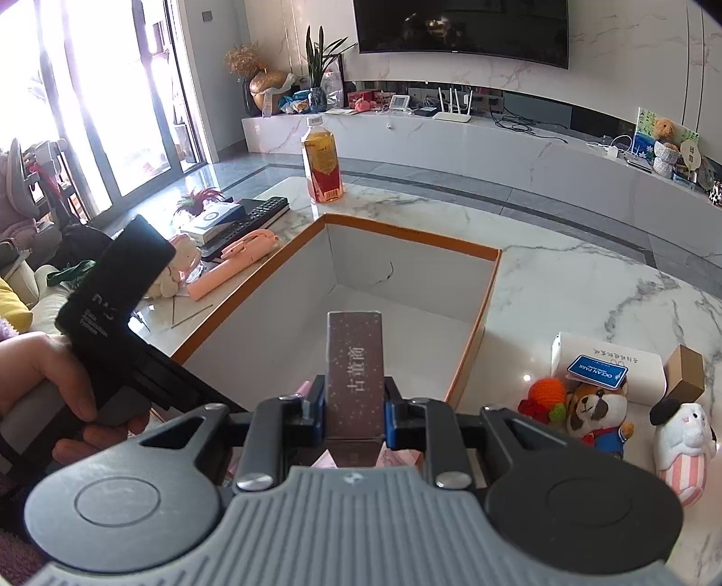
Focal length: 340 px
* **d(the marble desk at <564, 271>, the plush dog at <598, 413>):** 0.297 metres
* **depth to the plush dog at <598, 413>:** 0.234 metres
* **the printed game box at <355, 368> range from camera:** 0.117 metres
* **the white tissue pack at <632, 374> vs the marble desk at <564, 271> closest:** The white tissue pack
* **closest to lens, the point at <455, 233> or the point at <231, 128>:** The point at <455, 233>
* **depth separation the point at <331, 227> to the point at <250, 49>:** 1.448 metres
